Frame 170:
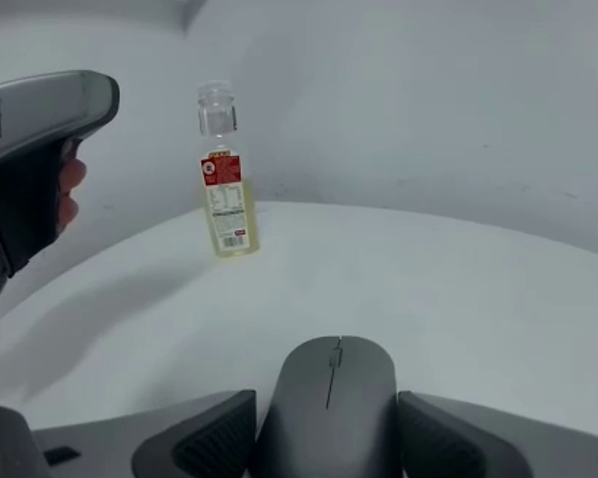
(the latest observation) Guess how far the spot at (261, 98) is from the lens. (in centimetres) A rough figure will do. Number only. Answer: 68
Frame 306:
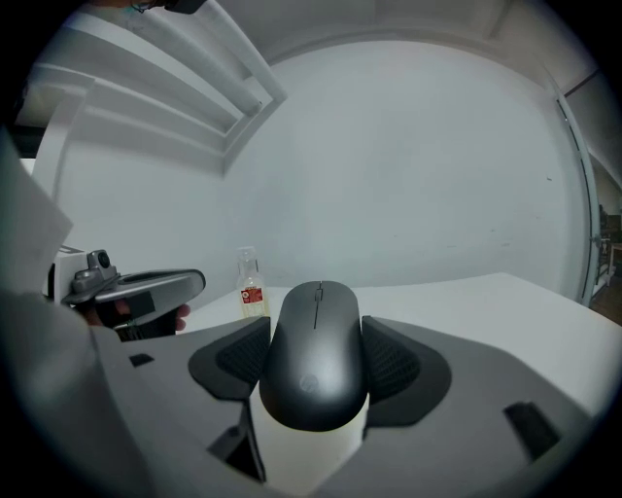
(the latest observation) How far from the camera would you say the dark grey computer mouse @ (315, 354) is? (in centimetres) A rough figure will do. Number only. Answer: 7
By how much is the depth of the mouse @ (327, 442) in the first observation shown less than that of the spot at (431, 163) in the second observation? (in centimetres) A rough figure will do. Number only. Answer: 47
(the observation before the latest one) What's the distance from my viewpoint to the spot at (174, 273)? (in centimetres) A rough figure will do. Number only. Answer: 28
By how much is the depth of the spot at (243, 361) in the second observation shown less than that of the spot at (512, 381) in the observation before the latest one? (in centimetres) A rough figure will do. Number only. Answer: 4
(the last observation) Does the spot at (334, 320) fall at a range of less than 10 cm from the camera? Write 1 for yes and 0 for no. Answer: 1
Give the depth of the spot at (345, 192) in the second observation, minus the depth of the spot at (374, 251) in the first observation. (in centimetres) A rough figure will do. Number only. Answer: 36
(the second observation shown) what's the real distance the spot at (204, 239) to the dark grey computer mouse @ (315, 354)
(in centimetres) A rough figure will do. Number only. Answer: 93
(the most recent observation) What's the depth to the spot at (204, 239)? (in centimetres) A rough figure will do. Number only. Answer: 73
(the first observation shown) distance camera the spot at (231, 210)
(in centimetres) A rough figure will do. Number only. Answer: 26
